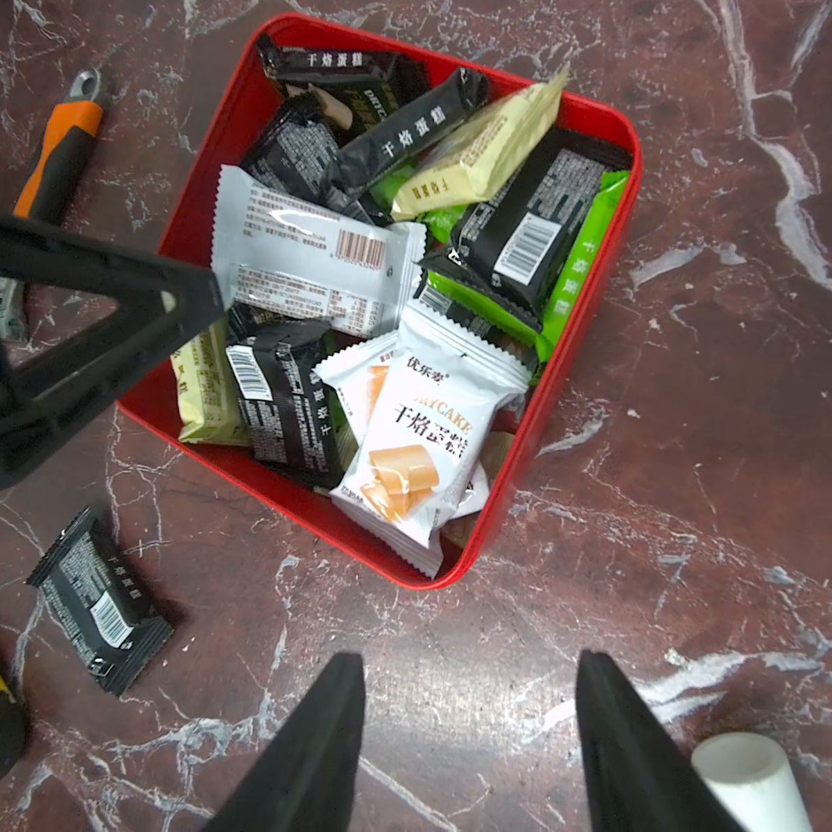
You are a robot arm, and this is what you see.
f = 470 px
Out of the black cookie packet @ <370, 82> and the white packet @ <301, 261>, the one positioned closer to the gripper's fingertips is the white packet.
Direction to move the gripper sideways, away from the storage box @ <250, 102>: right.
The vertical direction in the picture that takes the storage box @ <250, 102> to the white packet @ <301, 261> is down.
